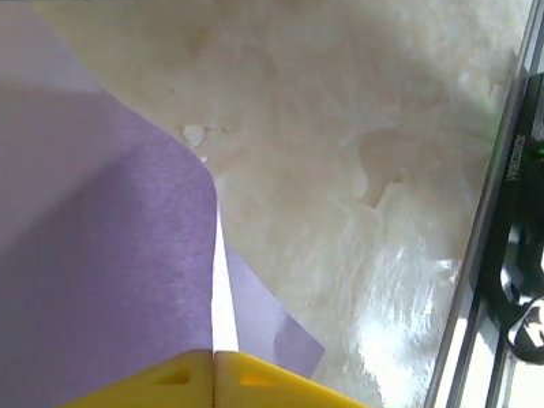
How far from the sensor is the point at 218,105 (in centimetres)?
16.9

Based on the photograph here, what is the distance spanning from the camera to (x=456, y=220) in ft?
0.899

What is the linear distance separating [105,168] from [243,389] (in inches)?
3.09

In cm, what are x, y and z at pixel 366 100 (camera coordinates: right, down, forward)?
(4.0, -4.4, 23.3)

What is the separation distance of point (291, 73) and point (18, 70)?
10.4 cm

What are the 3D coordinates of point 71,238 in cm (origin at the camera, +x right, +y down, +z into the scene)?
(-4.8, 0.8, 12.5)

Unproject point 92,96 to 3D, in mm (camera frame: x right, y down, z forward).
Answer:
(-47, -28, 136)

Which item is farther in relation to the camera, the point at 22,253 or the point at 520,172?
the point at 520,172

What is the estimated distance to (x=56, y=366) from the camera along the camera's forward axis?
0.386 feet

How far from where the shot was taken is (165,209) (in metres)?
0.147

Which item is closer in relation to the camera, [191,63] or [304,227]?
[191,63]

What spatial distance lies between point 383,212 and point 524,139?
0.164m

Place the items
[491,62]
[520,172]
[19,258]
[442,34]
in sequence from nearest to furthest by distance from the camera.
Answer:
1. [19,258]
2. [442,34]
3. [520,172]
4. [491,62]

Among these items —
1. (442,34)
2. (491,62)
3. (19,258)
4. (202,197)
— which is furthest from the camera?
(491,62)

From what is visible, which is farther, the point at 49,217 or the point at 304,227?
the point at 304,227

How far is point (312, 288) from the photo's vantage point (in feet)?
0.614

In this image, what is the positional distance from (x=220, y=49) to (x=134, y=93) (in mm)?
40

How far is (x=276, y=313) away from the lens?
172 mm

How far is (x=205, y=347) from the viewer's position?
0.487 feet

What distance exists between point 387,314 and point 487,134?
0.509ft

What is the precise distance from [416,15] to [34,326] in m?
0.245

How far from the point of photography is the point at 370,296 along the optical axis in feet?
0.692

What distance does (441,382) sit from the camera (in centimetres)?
23.8
